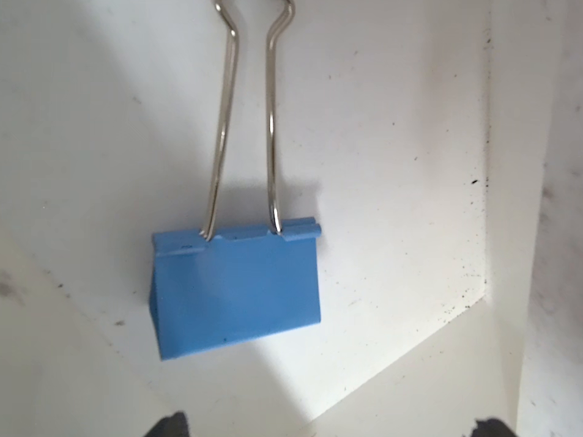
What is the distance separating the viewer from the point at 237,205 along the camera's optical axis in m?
0.140

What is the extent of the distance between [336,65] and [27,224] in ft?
0.320

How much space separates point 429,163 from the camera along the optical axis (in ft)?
0.531

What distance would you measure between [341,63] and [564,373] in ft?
0.352

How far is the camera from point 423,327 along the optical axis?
0.214m

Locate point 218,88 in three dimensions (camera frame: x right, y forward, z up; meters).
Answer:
(-0.020, 0.120, 0.035)

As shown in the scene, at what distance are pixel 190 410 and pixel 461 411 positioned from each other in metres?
0.125

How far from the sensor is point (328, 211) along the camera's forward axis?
155mm

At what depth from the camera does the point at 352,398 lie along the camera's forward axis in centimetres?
21.3

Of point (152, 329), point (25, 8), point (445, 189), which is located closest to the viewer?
point (25, 8)

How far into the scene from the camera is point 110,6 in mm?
102

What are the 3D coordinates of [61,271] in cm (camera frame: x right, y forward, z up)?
(-6.6, 12.8, -1.4)

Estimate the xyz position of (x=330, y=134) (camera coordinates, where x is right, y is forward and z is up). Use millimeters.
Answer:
(14, 140, 27)

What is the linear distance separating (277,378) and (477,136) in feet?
0.431

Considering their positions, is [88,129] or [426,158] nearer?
[88,129]

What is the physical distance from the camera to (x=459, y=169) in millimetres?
169

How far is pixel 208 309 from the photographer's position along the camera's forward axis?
12.9cm

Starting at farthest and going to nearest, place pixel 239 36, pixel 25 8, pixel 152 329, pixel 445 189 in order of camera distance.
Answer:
pixel 445 189 → pixel 152 329 → pixel 239 36 → pixel 25 8

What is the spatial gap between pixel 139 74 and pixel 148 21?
0.041 feet

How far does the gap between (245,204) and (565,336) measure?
10.1 centimetres

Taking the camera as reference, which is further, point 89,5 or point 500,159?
point 500,159

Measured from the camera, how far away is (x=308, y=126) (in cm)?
13.6

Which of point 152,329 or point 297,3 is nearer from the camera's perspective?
point 297,3
